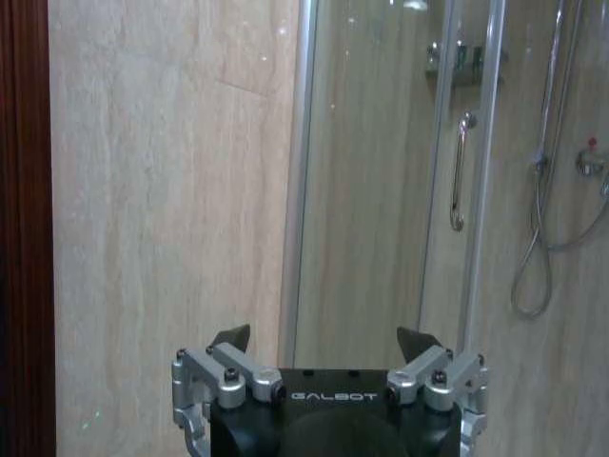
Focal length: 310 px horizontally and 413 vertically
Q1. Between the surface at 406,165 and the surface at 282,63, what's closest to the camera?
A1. the surface at 406,165

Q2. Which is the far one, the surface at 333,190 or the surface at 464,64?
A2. the surface at 333,190

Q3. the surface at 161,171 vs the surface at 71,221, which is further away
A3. the surface at 161,171

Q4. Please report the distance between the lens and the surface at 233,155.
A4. 70.5 cm

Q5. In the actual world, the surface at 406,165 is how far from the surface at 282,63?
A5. 37.0 cm

